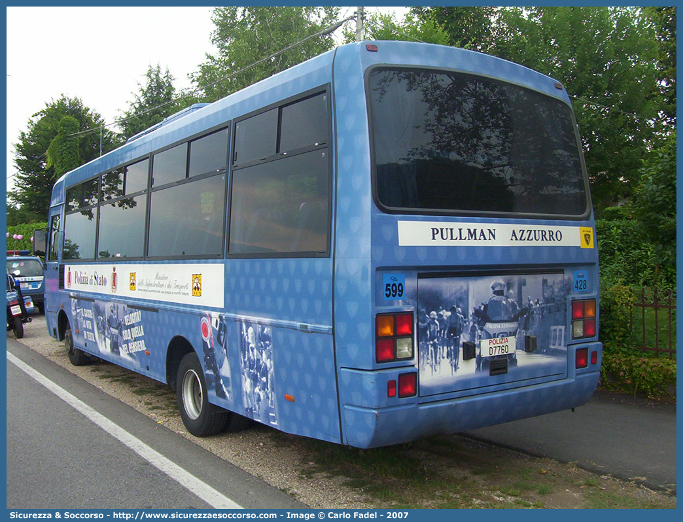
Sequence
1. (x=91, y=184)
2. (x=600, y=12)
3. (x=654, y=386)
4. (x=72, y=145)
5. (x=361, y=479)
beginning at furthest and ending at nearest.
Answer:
1. (x=72, y=145)
2. (x=600, y=12)
3. (x=91, y=184)
4. (x=654, y=386)
5. (x=361, y=479)

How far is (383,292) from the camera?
156 inches

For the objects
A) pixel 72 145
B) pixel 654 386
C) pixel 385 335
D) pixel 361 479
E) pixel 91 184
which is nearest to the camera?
pixel 385 335

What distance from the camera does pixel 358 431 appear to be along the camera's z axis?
13.0 feet

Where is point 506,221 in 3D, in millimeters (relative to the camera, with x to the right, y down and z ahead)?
(1245, -300, 4637)

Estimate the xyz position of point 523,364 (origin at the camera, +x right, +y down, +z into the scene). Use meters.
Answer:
(1.40, 0.80, 4.71)

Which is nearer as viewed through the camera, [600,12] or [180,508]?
[180,508]

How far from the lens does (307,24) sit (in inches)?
1400

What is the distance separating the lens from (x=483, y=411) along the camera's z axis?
175 inches

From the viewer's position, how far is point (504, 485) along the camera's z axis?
4738 mm

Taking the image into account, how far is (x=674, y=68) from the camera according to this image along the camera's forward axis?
24062 mm

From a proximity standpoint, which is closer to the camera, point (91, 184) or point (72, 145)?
point (91, 184)

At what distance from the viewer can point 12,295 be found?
14.1m

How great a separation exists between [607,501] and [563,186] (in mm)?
2495

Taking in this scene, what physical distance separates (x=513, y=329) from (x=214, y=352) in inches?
105

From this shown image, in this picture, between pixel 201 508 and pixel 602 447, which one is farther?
pixel 602 447

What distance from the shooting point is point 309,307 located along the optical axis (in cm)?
433

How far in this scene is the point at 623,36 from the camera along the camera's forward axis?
2075 centimetres

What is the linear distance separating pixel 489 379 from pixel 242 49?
103 feet

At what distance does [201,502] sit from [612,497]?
3026 mm

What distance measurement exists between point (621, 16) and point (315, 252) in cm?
2073

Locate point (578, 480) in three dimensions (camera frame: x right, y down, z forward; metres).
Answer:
(1.89, 1.75, 4.88)

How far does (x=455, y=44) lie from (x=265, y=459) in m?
19.1
